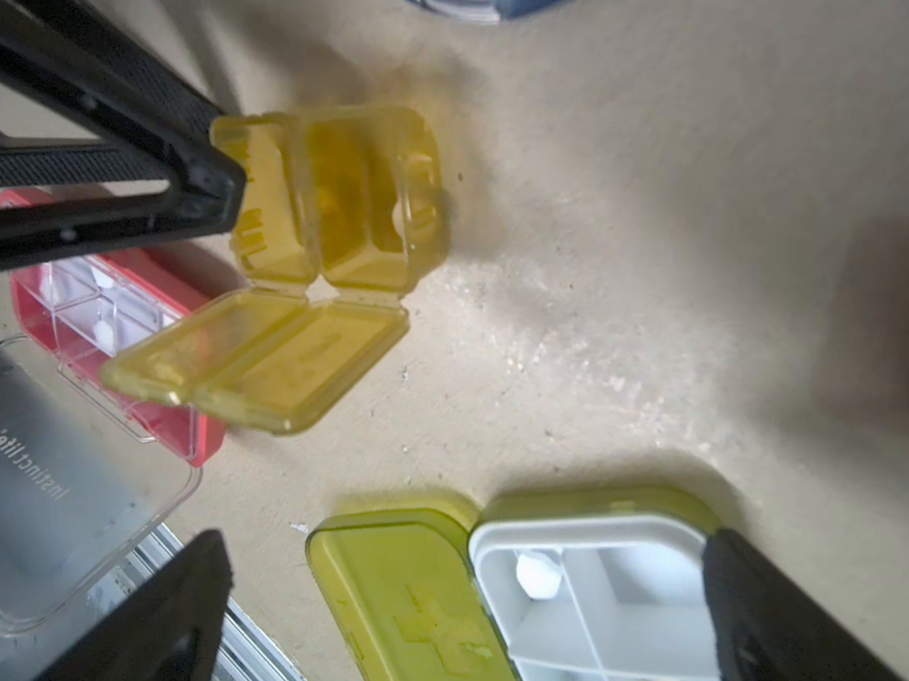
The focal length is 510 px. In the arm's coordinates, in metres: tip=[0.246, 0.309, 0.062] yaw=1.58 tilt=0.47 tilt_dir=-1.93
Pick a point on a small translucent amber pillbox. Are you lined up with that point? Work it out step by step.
Small translucent amber pillbox: at (332, 198)
Spot straight below the gripper: (548, 425)
Offset right in the image ≈ -0.048 m
Offset up in the image ≈ 0.057 m
Image right, in the arm's axes = (cos(yaw), sin(yaw)) = (cos(1.58), sin(1.58)) = (-0.009, 1.000)
Image up, in the arm's axes = (-sin(yaw), cos(yaw)) = (-1.000, -0.009)
Move = offset right × image right + offset up × image up = -0.048 × (-0.009, 1.000) + 0.057 × (-1.000, -0.009) = (-0.057, -0.049) m
Target = tip + move = (0.246, 0.309) + (-0.057, -0.049) = (0.189, 0.260) m
Length of the move = √((-0.057)² + (-0.049)²) = 0.075 m
Lined up (within 0.02 m)? 0.075 ≥ 0.02, so no
